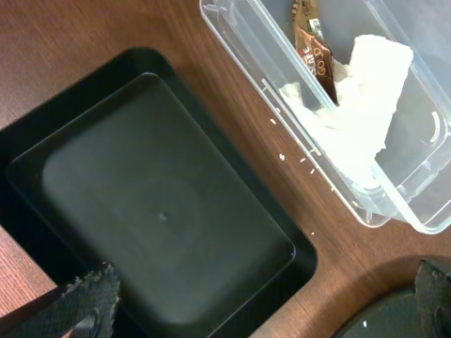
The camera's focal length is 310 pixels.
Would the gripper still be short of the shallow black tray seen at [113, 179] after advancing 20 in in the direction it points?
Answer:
no
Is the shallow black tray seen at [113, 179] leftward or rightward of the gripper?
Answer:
Left, judging by the image.
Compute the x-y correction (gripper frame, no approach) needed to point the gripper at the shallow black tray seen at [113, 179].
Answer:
You'd move 6.0 in to the left and 2.7 in down.
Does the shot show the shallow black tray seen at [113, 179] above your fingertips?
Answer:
Yes.
